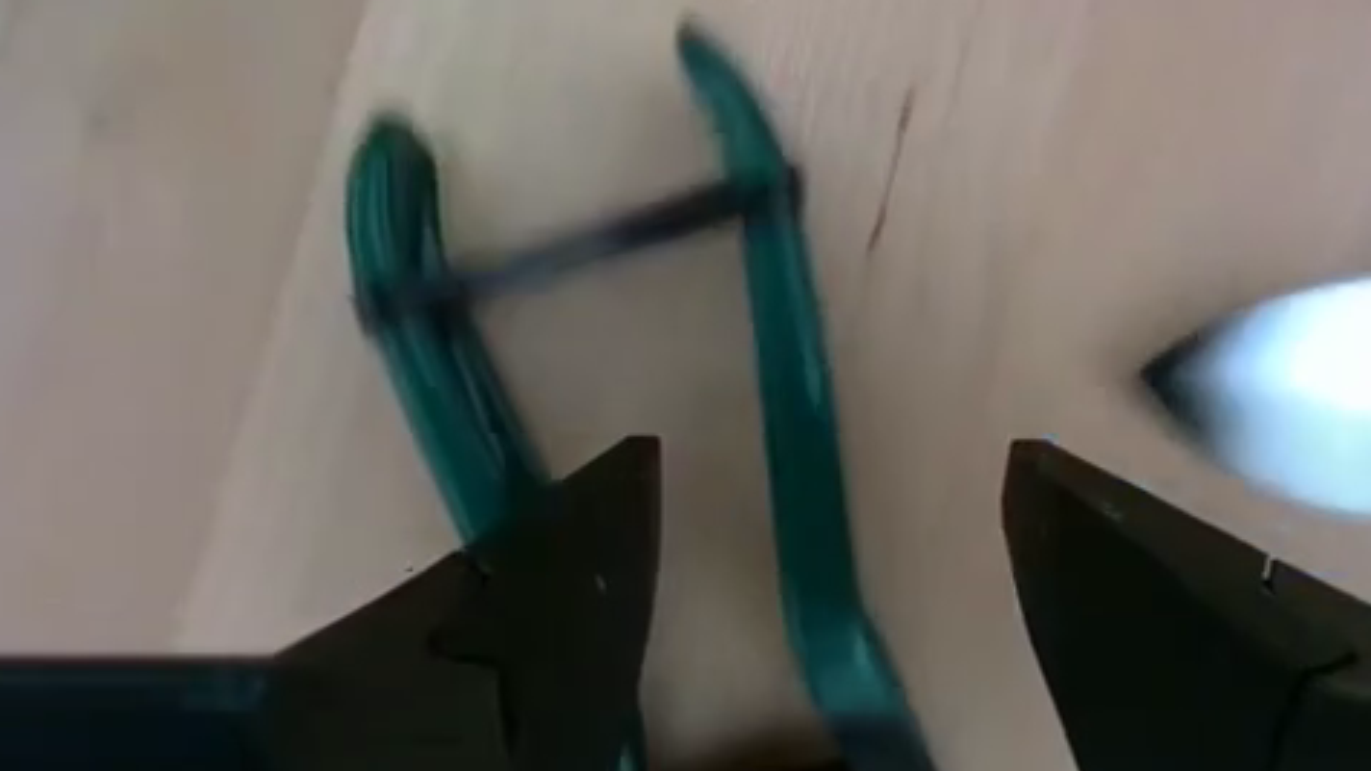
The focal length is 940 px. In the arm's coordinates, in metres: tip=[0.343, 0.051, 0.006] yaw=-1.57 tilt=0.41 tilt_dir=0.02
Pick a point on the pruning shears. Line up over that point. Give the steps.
Pruning shears: pixel (766, 307)
Spot straight below the gripper: (824, 469)
Offset right in the image ≈ -0.008 m
Offset up in the image ≈ 0.020 m
Image right, in the arm's axes = (cos(yaw), sin(yaw)) = (cos(-1.57), sin(-1.57)) = (0.001, -1.000)
Image up, in the arm's axes = (-sin(yaw), cos(yaw)) = (1.000, 0.001)
Move = offset right · image right + offset up · image up = -0.008 · (0.001, -1.000) + 0.020 · (1.000, 0.001) = (0.020, 0.008) m
Goal = tip + move = (0.343, 0.051) + (0.020, 0.008) = (0.363, 0.059) m
Length of the move = √(0.020² + 0.008²) = 0.022 m
Already lined up (within 0.02 m)? 0.022 ≥ 0.02, so no
